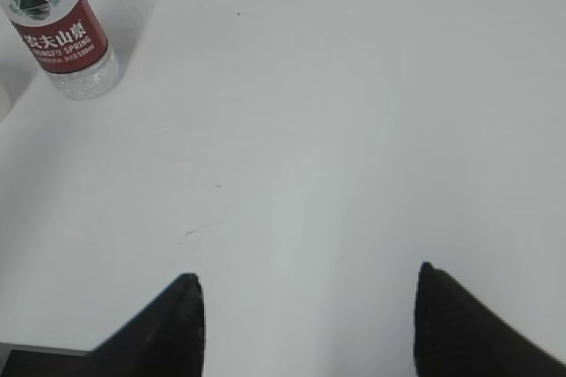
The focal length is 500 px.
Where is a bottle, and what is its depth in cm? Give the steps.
Position in the image: (61, 38)
Edges: (28, 47), (89, 6)
Size in the image = √((89 - 28)² + (47 - 6)²) = 73 px
True size ≈ 6.1 cm
Distance = focal length · true size / size in the image = 500 · 6.1 / 73 = 41.8 cm
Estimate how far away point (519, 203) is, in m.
0.38
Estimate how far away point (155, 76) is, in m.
0.48
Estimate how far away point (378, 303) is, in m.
0.34
